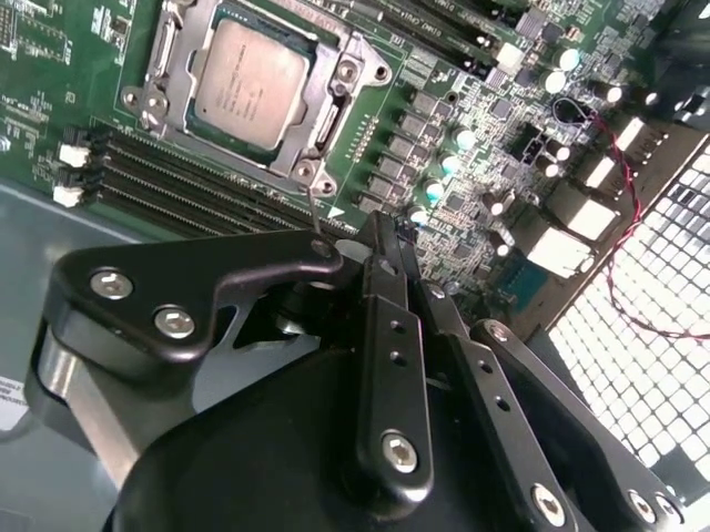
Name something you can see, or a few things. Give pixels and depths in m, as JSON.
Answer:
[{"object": "thin metal lever rod", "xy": [313, 204], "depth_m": 0.211}, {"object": "cpu cover", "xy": [334, 105], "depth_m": 0.189}]

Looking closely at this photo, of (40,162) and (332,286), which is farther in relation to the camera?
(40,162)

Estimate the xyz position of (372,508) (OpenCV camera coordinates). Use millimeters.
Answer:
(3, 34, 60)

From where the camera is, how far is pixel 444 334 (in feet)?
0.337

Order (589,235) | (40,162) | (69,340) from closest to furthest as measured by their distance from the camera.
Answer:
(69,340) → (589,235) → (40,162)

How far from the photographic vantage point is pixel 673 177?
0.166 metres

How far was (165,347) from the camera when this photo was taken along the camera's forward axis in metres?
0.067

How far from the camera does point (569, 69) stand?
17.4 cm

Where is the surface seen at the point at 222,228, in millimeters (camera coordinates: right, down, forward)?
(-65, -17, 218)

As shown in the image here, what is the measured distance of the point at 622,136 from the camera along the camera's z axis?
0.588ft

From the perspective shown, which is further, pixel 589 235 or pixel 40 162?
pixel 40 162

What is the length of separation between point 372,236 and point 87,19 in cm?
15.0

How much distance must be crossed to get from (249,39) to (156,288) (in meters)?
0.135

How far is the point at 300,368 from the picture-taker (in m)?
0.080

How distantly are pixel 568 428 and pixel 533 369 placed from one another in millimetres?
17

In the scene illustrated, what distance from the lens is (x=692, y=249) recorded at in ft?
0.485

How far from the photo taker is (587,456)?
87 mm

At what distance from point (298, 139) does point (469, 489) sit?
156mm
